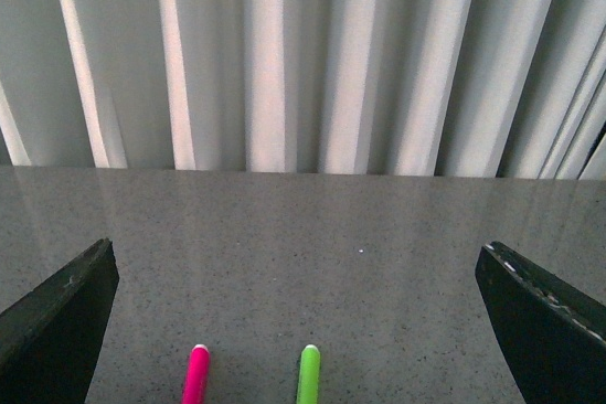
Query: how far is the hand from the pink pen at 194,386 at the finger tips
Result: around 0.302 m
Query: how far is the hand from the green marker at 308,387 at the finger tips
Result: around 0.303 m
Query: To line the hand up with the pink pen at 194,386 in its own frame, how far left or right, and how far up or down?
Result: left 0.055 m / down 0.266 m
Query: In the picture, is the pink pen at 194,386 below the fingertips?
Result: yes
